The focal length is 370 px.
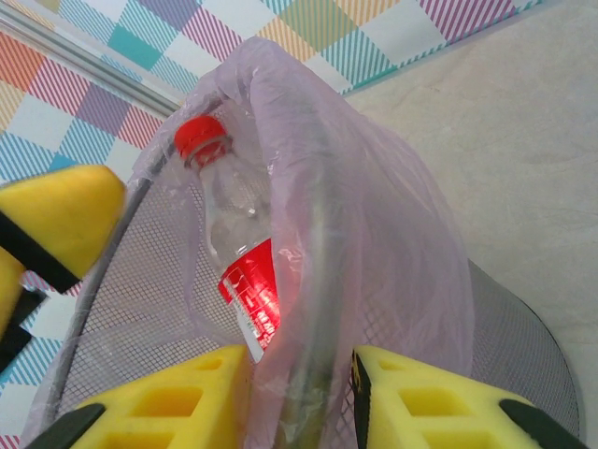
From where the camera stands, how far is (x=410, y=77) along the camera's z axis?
517 millimetres

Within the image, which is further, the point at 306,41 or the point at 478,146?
the point at 306,41

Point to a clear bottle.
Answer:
(245, 282)

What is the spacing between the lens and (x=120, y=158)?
0.812 meters

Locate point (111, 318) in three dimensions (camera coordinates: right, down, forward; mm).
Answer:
(-138, 70, 276)

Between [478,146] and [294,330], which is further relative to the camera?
[478,146]

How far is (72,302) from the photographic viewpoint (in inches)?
28.86

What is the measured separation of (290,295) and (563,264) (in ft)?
0.994

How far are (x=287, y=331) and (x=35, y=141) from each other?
83.5cm

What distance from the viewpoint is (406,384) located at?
0.226ft

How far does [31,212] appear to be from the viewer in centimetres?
17.0

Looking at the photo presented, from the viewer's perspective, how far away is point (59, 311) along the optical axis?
719 millimetres

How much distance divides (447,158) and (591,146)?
134 mm

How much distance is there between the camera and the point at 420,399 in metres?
0.070

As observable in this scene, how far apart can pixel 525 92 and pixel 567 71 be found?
0.120 ft

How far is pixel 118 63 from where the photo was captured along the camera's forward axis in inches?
30.26

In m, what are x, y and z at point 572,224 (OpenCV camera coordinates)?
(0.228, -0.001, 0.298)
